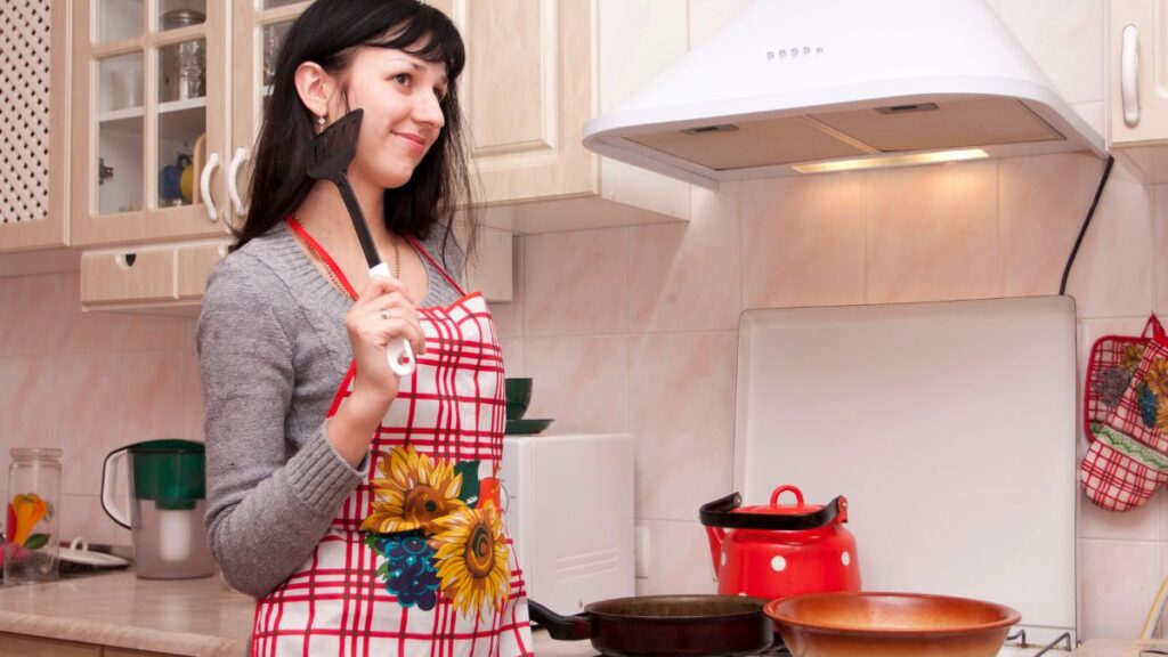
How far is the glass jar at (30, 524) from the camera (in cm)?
232.2
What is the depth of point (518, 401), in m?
1.899
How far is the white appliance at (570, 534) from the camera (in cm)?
187.8
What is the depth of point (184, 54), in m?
2.146
